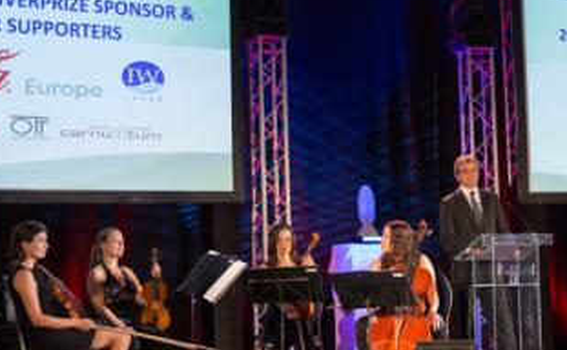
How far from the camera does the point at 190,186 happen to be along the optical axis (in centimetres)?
829

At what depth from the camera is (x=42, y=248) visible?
6.25 metres

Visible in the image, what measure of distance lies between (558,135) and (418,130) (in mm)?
1502

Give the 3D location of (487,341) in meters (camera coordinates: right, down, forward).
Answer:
(1.32, 1.08, 7.68)

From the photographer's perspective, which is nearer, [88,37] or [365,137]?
[88,37]

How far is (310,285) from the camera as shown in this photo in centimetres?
655

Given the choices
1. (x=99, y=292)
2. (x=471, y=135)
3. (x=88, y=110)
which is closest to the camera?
(x=99, y=292)

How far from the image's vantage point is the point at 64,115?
26.1ft

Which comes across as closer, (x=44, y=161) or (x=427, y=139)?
(x=44, y=161)

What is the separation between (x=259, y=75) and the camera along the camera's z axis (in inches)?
355

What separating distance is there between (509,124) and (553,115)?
428 millimetres

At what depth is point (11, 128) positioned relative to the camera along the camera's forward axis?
25.6 feet

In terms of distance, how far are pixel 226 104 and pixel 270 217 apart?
1.47 metres

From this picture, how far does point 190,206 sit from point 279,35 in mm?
1528

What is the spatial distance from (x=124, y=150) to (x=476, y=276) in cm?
253

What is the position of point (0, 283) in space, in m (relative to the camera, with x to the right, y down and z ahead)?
(-1.90, 0.73, 8.03)

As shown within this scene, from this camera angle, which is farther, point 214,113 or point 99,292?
point 214,113

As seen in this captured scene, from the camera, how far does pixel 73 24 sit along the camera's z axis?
8048 millimetres

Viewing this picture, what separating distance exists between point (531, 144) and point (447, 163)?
130cm

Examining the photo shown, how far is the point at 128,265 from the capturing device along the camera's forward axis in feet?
29.9

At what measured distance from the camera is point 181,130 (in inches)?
327

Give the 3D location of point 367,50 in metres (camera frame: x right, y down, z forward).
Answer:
(0.72, -1.07, 10.18)

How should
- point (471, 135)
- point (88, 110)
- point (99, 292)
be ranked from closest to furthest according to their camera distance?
point (99, 292), point (88, 110), point (471, 135)
